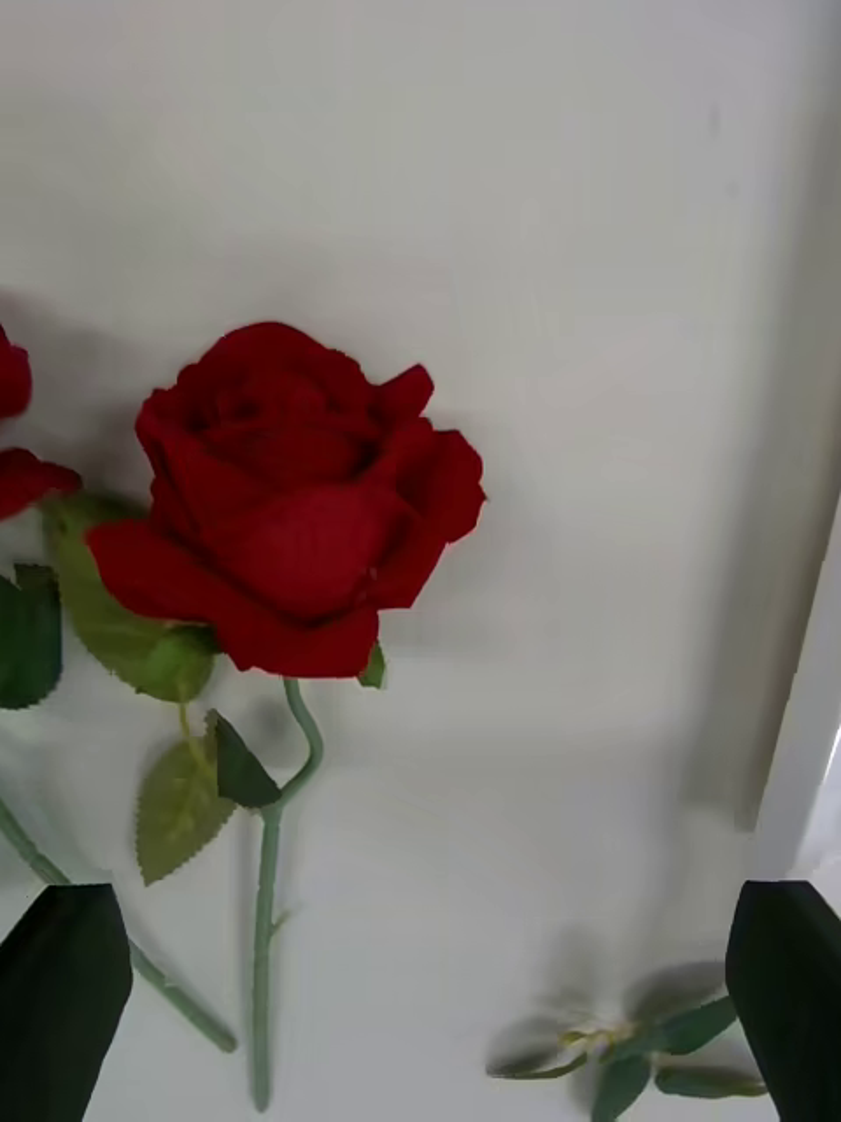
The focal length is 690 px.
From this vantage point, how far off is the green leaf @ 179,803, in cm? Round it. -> 23
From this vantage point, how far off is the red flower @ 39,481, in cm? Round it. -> 18
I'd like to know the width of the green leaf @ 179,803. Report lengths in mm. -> 30
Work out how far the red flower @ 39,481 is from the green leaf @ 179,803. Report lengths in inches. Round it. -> 5
